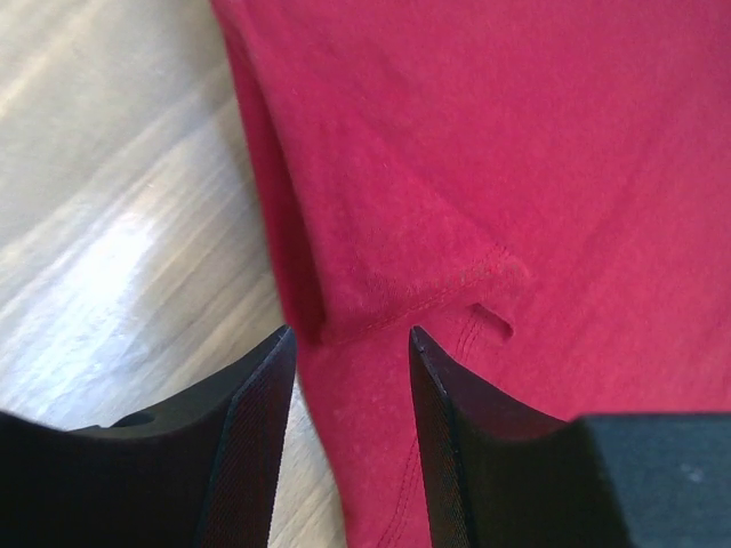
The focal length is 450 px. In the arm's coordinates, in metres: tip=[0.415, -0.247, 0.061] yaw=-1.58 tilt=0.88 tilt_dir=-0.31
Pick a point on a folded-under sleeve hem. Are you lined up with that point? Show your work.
Folded-under sleeve hem: pixel (440, 291)
Going straight down, the gripper lands at: (339, 330)
Error right in the picture ≈ 0.039 m
Error up in the picture ≈ 0.013 m
Picture right, in the arm's axes = (cos(yaw), sin(yaw)) = (cos(-1.58), sin(-1.58)) = (-0.009, -1.000)
Picture up, in the arm's axes = (-sin(yaw), cos(yaw)) = (1.000, -0.009)
Move = error right · picture right + error up · picture up = 0.039 · (-0.009, -1.000) + 0.013 · (1.000, -0.009) = (0.013, -0.039) m
Goal = tip + move = (0.415, -0.247) + (0.013, -0.039) = (0.428, -0.286) m
Distance to move = √(0.013² + (-0.039)²) = 0.041 m
Lined up (within 0.02 m)? 0.041 ≥ 0.02, so no
